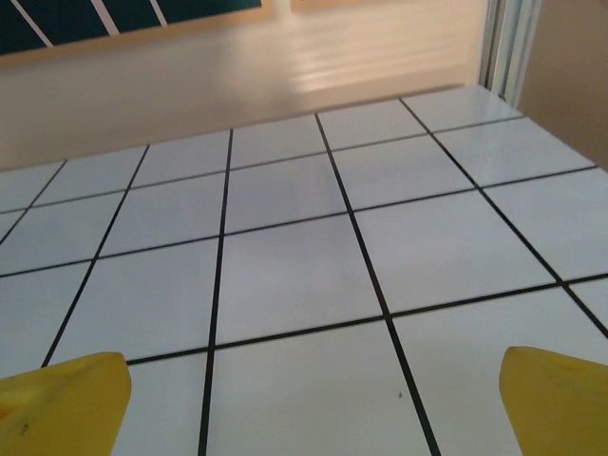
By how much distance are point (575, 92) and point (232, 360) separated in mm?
398

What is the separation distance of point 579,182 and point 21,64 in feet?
1.81

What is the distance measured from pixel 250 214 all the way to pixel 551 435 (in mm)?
253

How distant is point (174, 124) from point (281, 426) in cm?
39.5

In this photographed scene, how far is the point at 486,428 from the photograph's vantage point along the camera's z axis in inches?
6.24

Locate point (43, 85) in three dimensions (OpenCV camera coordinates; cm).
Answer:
(-29.6, -16.7, 42.2)

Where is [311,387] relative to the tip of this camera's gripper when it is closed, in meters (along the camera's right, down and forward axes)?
(0.002, 0.042, 0.091)

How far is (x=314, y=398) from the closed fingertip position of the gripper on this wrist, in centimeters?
9.8

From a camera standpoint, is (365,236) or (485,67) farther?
(485,67)

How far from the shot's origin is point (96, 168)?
0.41 metres

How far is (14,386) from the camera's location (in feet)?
0.24

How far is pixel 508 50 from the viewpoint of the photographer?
1.416 feet

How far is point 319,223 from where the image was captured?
0.28m

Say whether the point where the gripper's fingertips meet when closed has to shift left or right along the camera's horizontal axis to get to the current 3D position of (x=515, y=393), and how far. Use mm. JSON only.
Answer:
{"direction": "right", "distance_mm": 47}

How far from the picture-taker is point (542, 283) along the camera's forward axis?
0.21 meters

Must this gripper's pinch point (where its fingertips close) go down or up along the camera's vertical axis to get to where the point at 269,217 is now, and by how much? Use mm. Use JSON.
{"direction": "up", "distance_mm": 46}

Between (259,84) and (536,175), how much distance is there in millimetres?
311

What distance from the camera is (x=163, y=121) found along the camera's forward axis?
1.505ft

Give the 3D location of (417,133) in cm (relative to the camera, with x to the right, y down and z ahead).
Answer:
(11.2, -9.7, 36.8)

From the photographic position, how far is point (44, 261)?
294mm

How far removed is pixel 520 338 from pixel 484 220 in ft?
0.31

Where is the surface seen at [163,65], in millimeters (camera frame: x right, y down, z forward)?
(-159, -190, 424)

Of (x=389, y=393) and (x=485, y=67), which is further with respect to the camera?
(x=485, y=67)

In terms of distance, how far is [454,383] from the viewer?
176mm

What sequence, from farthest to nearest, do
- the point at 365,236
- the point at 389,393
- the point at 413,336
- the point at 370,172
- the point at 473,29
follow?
the point at 473,29 → the point at 370,172 → the point at 365,236 → the point at 413,336 → the point at 389,393

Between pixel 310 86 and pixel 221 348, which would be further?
pixel 310 86

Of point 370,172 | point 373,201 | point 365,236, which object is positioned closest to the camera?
point 365,236
